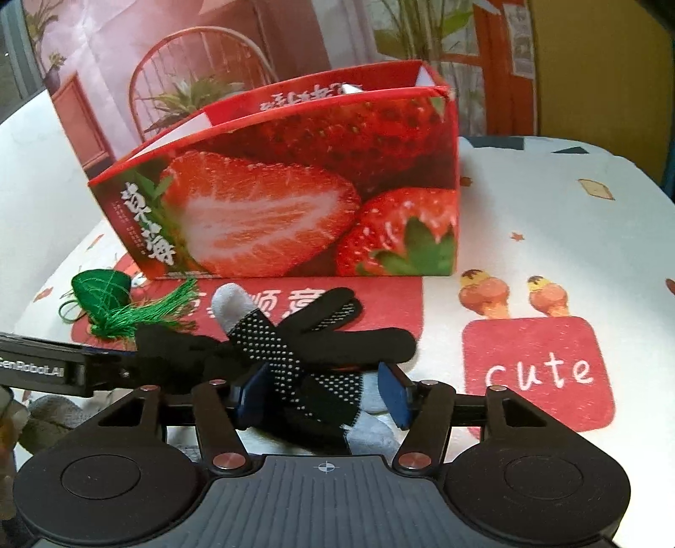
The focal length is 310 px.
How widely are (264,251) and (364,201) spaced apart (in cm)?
8.8

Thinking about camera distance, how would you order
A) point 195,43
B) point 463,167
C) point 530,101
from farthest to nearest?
point 195,43, point 530,101, point 463,167

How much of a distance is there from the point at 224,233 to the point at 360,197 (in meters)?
0.109

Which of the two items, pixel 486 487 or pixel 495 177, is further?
pixel 495 177

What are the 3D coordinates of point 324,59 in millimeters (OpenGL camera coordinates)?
(4, 440, -472)

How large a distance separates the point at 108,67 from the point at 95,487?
35.81 inches

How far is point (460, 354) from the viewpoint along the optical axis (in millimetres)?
167

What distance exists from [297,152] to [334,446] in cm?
15.9

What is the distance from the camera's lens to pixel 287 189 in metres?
0.189

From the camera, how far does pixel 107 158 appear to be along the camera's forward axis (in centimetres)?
71.3

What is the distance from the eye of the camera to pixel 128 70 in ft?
1.667

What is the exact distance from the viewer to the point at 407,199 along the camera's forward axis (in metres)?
0.175

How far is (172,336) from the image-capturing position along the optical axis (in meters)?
0.197

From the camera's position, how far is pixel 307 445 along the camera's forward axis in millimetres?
149

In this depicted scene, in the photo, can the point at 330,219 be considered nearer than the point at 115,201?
Yes

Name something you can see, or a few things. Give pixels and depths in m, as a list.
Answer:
- black glove (295, 358): 0.159 m
- strawberry box (295, 202): 0.195 m

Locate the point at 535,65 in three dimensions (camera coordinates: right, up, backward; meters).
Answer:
(0.385, 0.414, -0.354)

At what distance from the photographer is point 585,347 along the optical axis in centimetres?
14.0
